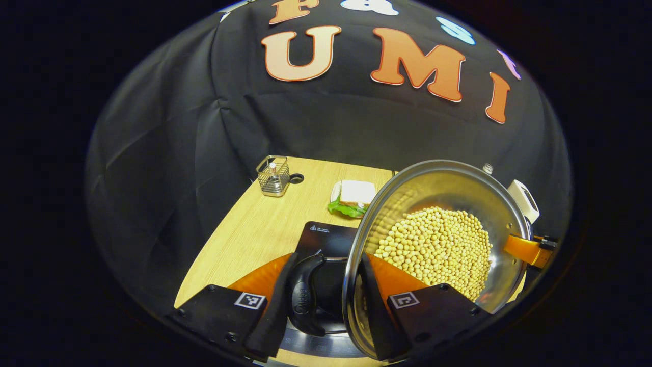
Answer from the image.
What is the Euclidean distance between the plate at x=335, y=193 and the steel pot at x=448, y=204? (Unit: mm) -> Approximately 302 millimeters
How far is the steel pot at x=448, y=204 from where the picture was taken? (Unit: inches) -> Approximately 7.8 inches
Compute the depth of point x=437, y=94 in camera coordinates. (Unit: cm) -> Approximately 36.9 centimeters
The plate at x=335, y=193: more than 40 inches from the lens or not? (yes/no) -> No
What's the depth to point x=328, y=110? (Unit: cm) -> Approximately 56.2 centimeters
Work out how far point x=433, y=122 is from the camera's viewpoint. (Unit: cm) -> Approximately 46.6 centimeters
